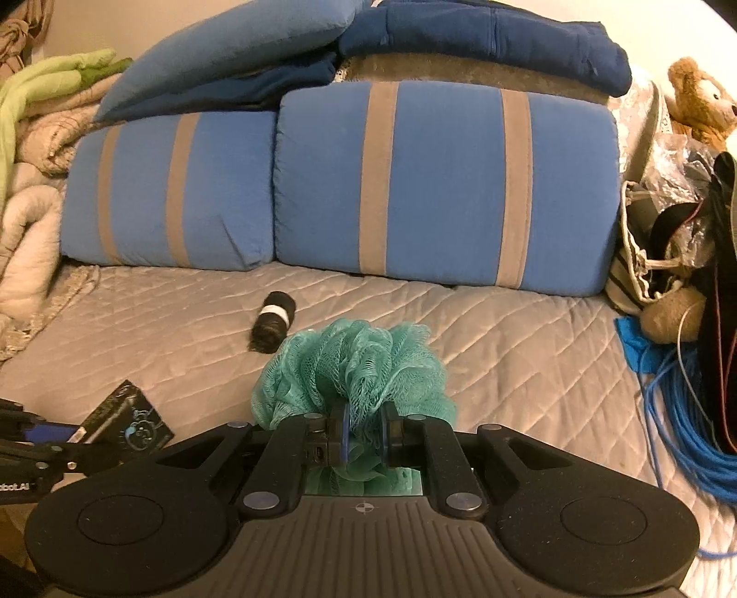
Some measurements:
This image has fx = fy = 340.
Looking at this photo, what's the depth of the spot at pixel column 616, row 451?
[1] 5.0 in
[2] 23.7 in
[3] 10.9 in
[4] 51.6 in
3
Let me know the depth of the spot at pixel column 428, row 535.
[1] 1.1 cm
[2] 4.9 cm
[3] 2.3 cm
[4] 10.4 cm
2
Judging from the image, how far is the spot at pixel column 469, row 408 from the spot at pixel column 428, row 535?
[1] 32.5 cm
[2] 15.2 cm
1
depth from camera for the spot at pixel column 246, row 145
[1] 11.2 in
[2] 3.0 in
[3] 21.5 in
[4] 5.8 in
3
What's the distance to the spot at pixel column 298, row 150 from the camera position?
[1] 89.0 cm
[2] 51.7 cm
2
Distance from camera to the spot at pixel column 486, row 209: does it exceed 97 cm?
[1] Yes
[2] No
2
